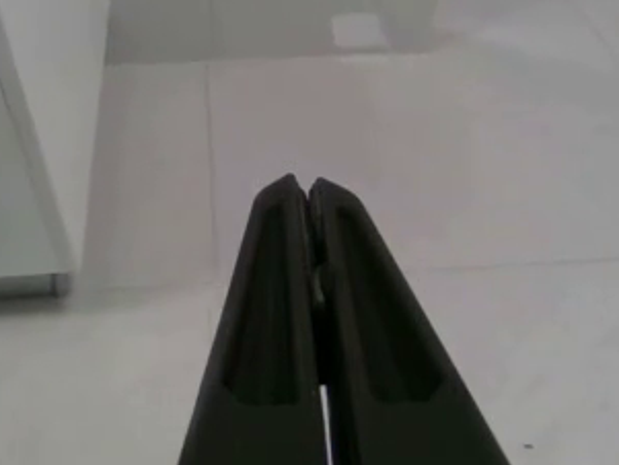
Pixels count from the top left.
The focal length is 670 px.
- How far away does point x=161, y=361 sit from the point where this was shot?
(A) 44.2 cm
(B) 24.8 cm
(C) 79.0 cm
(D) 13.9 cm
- (C) 79.0 cm
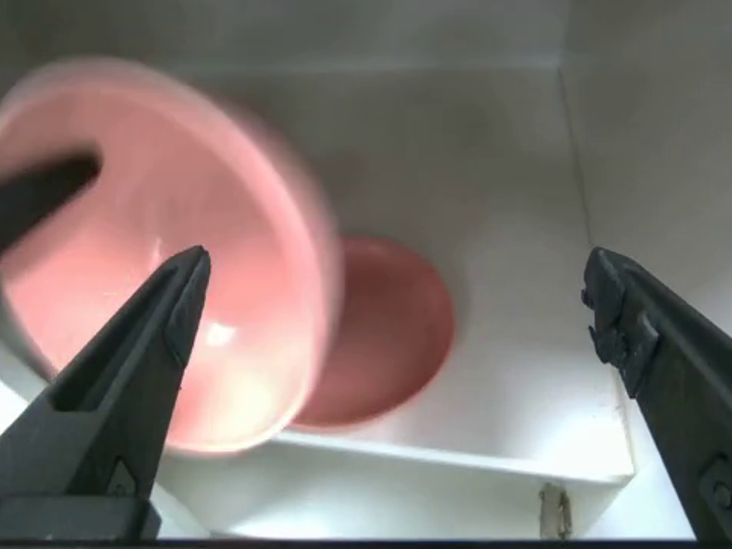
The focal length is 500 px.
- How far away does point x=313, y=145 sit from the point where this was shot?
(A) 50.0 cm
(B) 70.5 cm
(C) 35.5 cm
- (A) 50.0 cm
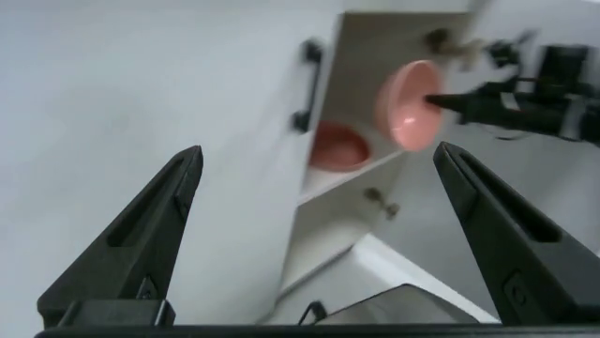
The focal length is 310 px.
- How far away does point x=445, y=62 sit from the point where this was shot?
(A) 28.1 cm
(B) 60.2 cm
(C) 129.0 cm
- (B) 60.2 cm
